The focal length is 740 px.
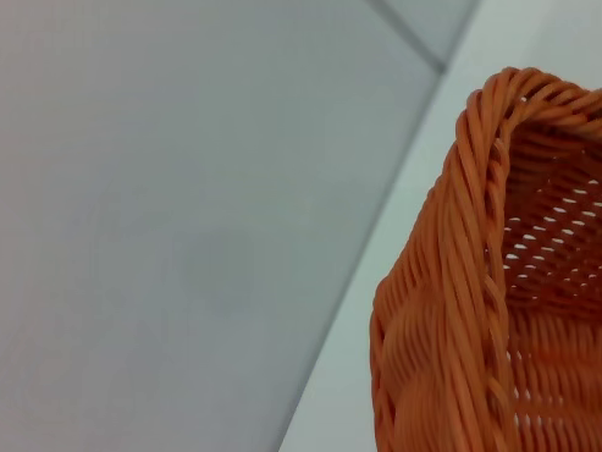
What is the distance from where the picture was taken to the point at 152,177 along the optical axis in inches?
18.07

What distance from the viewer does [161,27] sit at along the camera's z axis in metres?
0.443

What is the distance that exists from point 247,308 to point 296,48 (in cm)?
18.4

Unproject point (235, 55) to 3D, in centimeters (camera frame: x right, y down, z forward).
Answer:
(-4.2, -11.0, 47.8)

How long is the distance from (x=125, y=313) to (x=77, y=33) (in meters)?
0.172

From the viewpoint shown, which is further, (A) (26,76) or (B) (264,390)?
(B) (264,390)

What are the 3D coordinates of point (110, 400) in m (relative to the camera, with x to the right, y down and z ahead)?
(-0.122, 0.112, 0.473)

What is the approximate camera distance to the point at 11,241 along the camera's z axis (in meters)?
0.413

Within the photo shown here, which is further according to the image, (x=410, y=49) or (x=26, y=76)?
(x=410, y=49)

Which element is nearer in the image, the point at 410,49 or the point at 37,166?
the point at 37,166

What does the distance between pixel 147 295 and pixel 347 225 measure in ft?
0.545

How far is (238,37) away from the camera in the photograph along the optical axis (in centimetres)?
47.7

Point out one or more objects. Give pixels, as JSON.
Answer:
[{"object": "orange basket", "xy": [546, 331]}]

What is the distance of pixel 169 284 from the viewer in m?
0.483

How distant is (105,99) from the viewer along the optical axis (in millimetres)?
430

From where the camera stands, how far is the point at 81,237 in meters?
0.438

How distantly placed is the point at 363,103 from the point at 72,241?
0.235 meters

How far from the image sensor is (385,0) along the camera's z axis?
0.546m
